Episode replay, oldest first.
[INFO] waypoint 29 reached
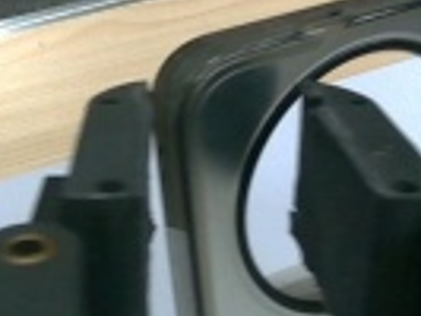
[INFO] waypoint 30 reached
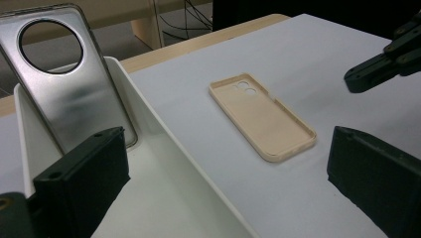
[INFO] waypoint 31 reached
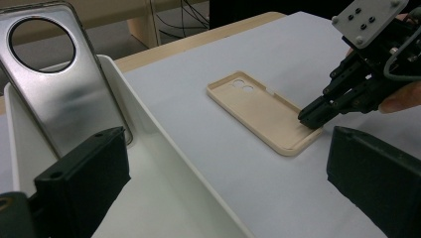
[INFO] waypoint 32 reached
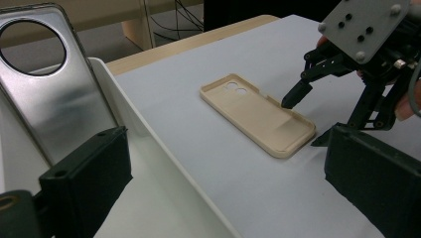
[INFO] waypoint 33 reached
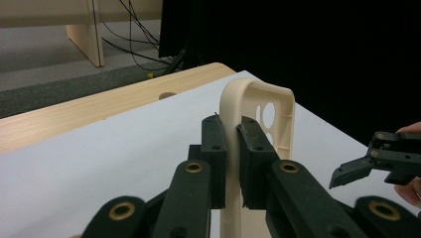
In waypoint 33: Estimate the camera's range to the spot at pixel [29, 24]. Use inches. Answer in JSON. {"result_in": 49.5}
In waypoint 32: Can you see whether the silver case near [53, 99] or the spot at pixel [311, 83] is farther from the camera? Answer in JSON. {"result": "spot at pixel [311, 83]"}
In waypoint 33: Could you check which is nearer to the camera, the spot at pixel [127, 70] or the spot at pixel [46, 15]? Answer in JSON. {"result": "spot at pixel [46, 15]"}
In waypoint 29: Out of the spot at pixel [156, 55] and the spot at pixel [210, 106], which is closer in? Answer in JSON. {"result": "spot at pixel [210, 106]"}
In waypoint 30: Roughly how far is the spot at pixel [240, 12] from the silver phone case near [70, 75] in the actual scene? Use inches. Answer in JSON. {"result_in": 57.8}
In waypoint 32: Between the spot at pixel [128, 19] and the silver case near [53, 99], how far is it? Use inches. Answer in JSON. {"result_in": 63.2}
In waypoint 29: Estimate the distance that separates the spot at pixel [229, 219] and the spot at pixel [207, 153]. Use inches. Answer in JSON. {"result_in": 0.4}
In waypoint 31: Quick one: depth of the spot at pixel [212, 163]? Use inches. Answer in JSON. {"result_in": 9.8}
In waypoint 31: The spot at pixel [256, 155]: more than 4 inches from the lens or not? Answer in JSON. {"result": true}
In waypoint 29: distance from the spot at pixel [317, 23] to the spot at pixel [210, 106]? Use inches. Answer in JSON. {"result_in": 0.8}
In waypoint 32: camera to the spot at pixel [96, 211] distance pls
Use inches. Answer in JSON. {"result_in": 2.8}
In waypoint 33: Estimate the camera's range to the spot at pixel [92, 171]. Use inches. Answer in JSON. {"result_in": 11.3}
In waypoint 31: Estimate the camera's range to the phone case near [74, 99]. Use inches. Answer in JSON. {"result_in": 9.0}
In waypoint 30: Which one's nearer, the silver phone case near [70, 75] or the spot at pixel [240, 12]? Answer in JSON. {"result": "silver phone case near [70, 75]"}
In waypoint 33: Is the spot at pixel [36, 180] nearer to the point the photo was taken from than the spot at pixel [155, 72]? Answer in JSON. {"result": true}
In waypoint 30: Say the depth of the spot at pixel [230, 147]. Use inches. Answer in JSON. {"result_in": 10.6}
